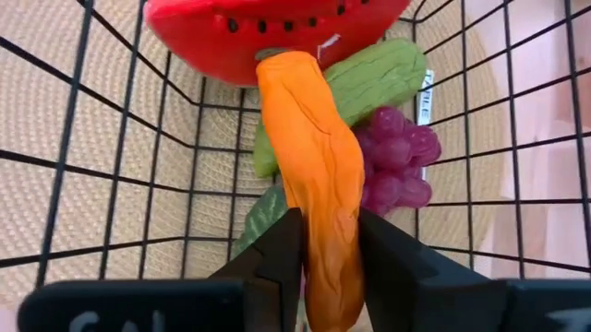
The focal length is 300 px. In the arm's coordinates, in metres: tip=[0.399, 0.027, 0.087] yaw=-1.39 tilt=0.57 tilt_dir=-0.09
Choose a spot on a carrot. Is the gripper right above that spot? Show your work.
Carrot: pixel (317, 148)
Going straight down, the gripper lands at: (325, 221)
Gap right in the picture ≈ -0.006 m
Gap up in the picture ≈ 0.022 m
Picture right, in the arm's axes = (cos(yaw), sin(yaw)) = (cos(-1.39), sin(-1.39)) = (0.180, -0.984)
Picture up, in the arm's axes = (-sin(yaw), cos(yaw)) = (0.984, 0.180)
Move = gap right * picture right + gap up * picture up = -0.006 * (0.180, -0.984) + 0.022 * (0.984, 0.180) = (0.021, 0.010) m
New position = tip + move = (0.399, 0.027) + (0.021, 0.010) = (0.420, 0.037) m
Distance to move = sqrt(0.021^2 + 0.010^2) = 0.023 m
Lined up (within 0.02 m)? 0.023 >= 0.02, so no
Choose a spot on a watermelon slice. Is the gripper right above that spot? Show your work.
Watermelon slice: pixel (216, 31)
Going straight down, the gripper lands at: (325, 221)
Gap right in the picture ≈ -0.044 m
Gap up in the picture ≈ 0.085 m
Picture right, in the arm's axes = (cos(yaw), sin(yaw)) = (cos(-1.39), sin(-1.39)) = (0.180, -0.984)
Picture up, in the arm's axes = (-sin(yaw), cos(yaw)) = (0.984, 0.180)
Move = gap right * picture right + gap up * picture up = -0.044 * (0.180, -0.984) + 0.085 * (0.984, 0.180) = (0.076, 0.059) m
New position = tip + move = (0.399, 0.027) + (0.076, 0.059) = (0.475, 0.086) m
Distance to move = sqrt(0.076^2 + 0.059^2) = 0.096 m
Lined up (within 0.02 m)? 0.096 >= 0.02, so no
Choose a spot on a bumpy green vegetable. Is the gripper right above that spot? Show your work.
Bumpy green vegetable: pixel (374, 79)
Going straight down, the gripper lands at: (325, 221)
Gap right in the picture ≈ 0.042 m
Gap up in the picture ≈ 0.082 m
Picture right, in the arm's axes = (cos(yaw), sin(yaw)) = (cos(-1.39), sin(-1.39)) = (0.180, -0.984)
Picture up, in the arm's axes = (-sin(yaw), cos(yaw)) = (0.984, 0.180)
Move = gap right * picture right + gap up * picture up = 0.042 * (0.180, -0.984) + 0.082 * (0.984, 0.180) = (0.088, -0.027) m
New position = tip + move = (0.399, 0.027) + (0.088, -0.027) = (0.487, 0.000) m
Distance to move = sqrt(0.088^2 + (-0.027)^2) = 0.092 m
Lined up (within 0.02 m)? 0.092 >= 0.02, so no
